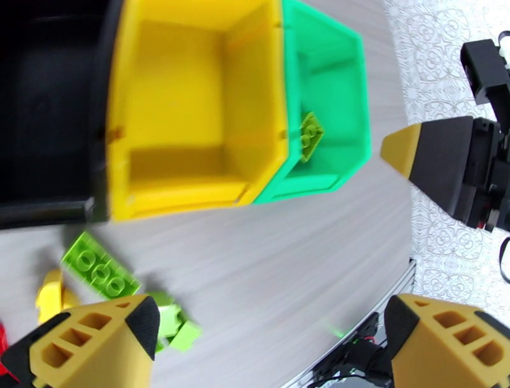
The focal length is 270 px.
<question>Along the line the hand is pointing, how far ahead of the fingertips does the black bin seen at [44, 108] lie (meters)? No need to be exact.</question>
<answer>0.10 meters</answer>
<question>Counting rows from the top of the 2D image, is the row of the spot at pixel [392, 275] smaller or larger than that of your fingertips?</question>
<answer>Smaller</answer>
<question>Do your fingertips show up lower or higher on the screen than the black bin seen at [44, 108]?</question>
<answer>Lower</answer>
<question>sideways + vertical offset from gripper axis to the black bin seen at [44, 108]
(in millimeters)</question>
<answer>Left 170 millimeters; up 73 millimeters</answer>
